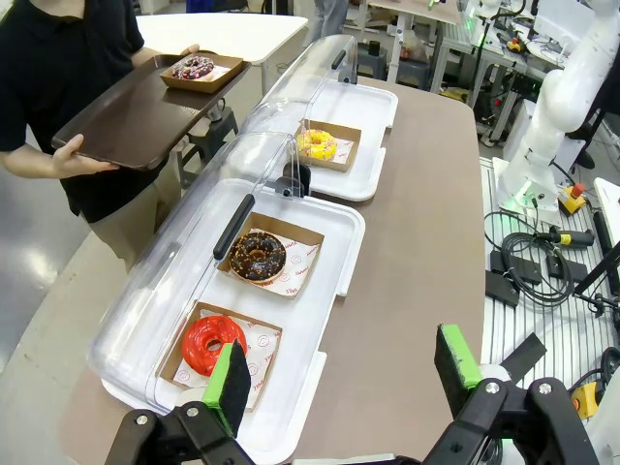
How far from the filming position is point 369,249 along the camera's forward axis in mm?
618

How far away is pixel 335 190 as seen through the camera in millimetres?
665

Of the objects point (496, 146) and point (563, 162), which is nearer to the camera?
point (563, 162)

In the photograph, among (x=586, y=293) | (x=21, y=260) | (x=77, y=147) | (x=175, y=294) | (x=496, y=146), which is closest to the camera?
(x=175, y=294)

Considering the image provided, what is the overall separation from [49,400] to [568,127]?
6.843 ft

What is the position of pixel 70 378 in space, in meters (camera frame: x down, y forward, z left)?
(0.617, 1.198, 1.045)

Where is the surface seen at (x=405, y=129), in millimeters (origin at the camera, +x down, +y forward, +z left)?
(-279, 854, -249)

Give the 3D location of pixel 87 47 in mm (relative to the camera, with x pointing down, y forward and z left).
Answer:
(-362, 505, 422)

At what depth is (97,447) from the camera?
378 mm

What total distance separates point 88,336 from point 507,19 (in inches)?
141.94

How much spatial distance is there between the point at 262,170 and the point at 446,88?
263.5cm

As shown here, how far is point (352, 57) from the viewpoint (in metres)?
0.863

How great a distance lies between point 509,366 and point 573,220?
1.949 feet

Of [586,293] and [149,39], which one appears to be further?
[149,39]

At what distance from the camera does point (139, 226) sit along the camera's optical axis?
869mm

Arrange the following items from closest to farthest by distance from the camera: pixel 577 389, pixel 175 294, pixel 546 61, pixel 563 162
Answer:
pixel 175 294
pixel 577 389
pixel 546 61
pixel 563 162

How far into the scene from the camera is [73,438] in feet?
1.240

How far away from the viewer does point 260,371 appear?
469mm

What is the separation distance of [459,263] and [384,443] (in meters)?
0.350

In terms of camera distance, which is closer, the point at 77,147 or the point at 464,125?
the point at 77,147

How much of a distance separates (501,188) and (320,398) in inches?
32.53

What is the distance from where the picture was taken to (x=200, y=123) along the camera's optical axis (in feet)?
5.309

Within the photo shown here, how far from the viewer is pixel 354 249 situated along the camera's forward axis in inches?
23.08
